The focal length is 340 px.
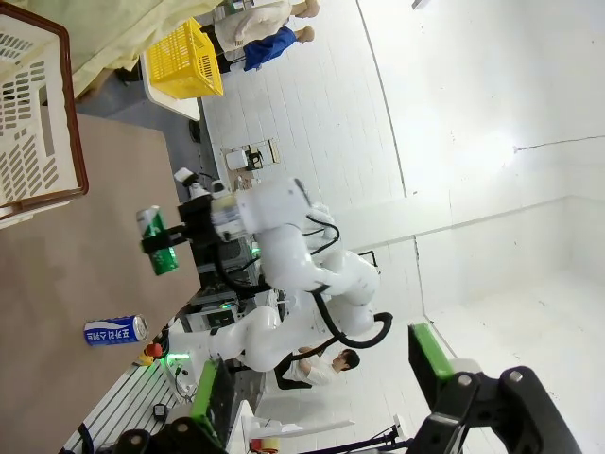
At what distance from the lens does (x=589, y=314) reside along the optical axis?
10.258 ft

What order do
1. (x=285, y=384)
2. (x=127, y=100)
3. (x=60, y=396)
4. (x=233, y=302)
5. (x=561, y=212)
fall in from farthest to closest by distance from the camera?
(x=561, y=212)
(x=285, y=384)
(x=233, y=302)
(x=127, y=100)
(x=60, y=396)

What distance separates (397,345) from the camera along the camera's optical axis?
4180mm

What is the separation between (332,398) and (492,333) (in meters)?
2.106

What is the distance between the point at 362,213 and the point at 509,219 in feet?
7.070

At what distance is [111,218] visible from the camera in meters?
0.743

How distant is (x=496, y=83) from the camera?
12.751ft

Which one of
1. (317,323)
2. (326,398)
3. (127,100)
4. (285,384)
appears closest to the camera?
(317,323)

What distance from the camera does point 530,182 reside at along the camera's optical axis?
13.498 feet

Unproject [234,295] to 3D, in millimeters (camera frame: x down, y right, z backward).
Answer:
(526, -578, -2827)

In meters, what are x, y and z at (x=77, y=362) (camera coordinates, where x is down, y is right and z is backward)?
(0.242, -0.423, -0.510)

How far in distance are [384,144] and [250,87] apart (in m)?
1.906

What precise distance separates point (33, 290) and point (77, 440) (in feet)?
1.220

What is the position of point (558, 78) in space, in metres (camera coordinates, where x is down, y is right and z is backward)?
(-2.180, 3.581, -3.489)

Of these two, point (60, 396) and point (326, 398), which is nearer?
point (60, 396)

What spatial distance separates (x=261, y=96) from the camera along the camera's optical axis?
4.218 metres

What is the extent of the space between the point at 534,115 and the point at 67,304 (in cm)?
535.0

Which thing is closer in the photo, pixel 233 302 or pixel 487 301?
pixel 233 302

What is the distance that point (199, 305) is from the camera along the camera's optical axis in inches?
114.56

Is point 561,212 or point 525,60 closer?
point 525,60

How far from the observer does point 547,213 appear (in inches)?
164.27

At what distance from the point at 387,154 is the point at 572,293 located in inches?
130.19

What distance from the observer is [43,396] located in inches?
15.59
